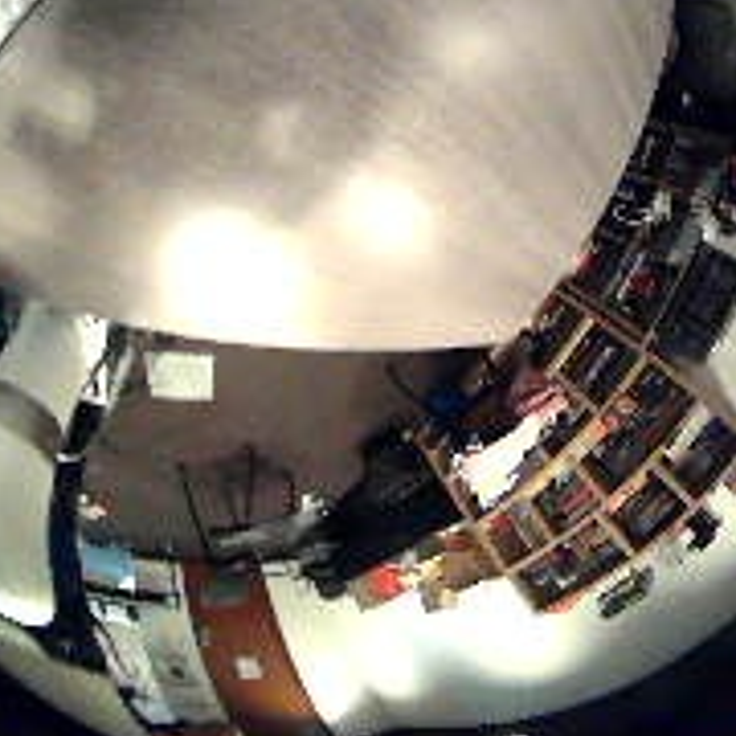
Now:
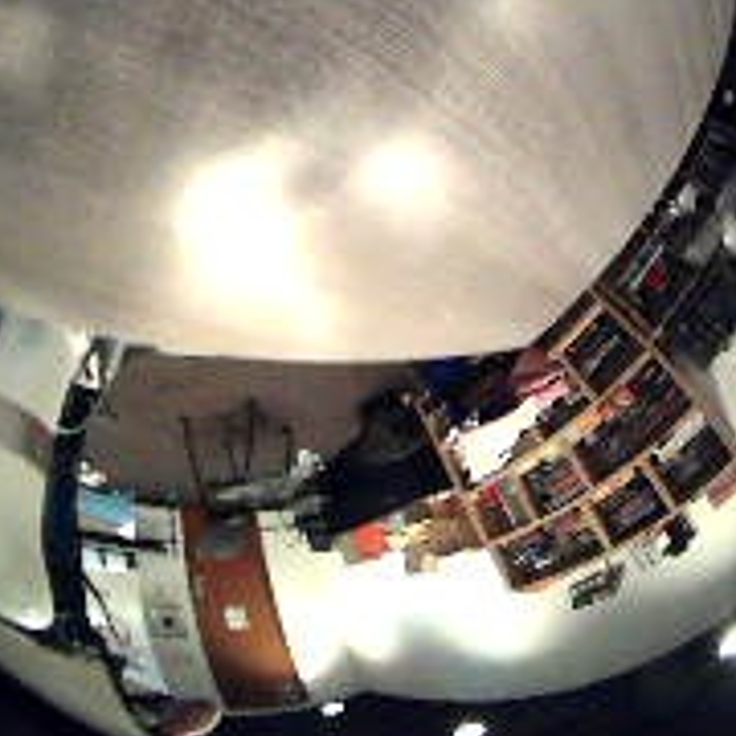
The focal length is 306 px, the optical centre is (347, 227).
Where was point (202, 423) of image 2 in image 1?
[200, 469]
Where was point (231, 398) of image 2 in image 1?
[228, 443]
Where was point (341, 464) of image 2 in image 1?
[345, 507]
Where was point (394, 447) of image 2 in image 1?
[399, 486]
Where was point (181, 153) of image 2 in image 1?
[211, 156]
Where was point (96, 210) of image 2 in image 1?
[137, 202]
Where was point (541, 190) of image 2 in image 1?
[493, 184]
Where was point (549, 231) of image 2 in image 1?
[508, 221]
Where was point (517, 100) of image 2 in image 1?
[459, 112]
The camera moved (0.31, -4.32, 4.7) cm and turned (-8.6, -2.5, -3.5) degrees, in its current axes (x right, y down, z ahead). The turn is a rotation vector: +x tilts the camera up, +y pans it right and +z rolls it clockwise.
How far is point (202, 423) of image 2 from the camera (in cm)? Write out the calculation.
Same point in image 1: (200, 469)
Lens distortion: too large to triangulate
Estimated depth: about 156.4 cm
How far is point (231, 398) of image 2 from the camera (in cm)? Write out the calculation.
Same point in image 1: (228, 443)
Lens distortion: too large to triangulate
Estimated depth: about 148.7 cm
